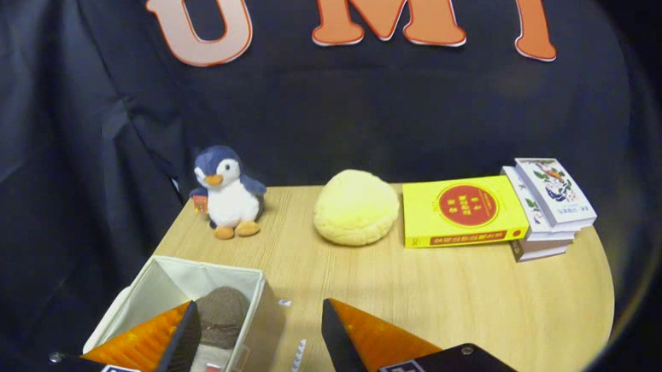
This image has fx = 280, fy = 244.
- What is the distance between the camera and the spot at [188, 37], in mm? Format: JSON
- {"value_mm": 613}
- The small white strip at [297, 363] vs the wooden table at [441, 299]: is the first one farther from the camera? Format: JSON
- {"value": false}
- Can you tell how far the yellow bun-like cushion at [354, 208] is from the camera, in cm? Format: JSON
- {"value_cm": 52.5}
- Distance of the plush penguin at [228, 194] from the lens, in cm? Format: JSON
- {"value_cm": 59.0}
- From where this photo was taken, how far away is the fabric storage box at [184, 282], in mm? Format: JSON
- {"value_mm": 398}
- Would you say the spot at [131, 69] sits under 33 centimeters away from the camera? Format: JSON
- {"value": false}
